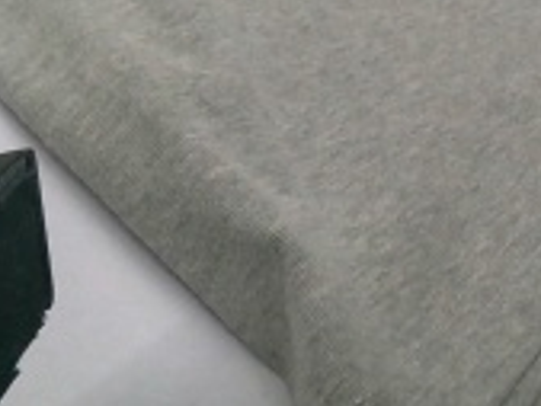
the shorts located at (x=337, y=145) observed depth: 0.17 m.
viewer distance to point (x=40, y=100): 0.16 m.
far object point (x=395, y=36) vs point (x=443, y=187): Point (x=395, y=36).
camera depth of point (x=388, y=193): 0.17 m.
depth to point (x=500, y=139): 0.19 m.
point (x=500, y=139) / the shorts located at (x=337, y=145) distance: 0.05 m.
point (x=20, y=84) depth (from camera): 0.16 m.
